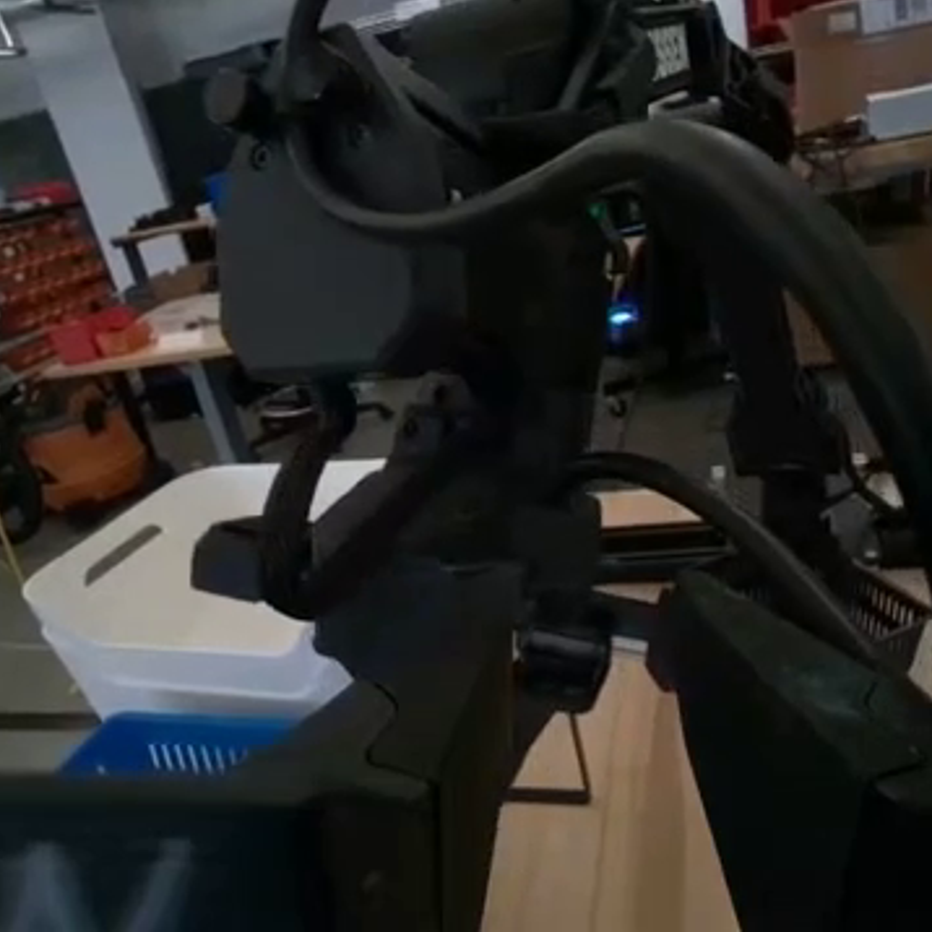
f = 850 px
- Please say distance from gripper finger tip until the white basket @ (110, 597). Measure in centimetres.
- Approximately 38.6 centimetres.
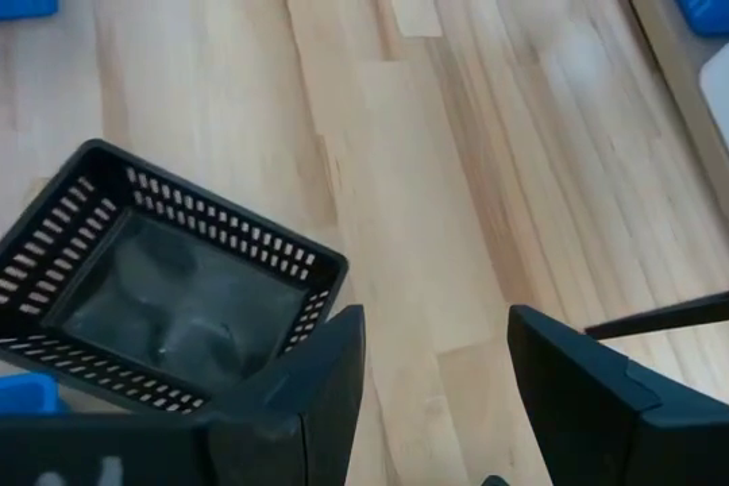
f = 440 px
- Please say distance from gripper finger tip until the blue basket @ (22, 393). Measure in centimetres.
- Approximately 20.3 centimetres.
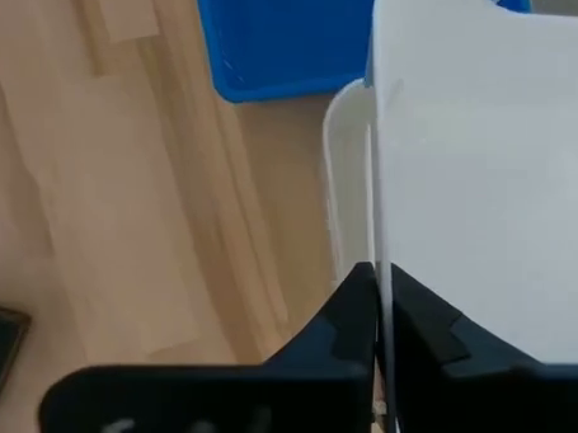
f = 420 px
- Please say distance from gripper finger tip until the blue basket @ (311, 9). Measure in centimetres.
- Approximately 34.2 centimetres.
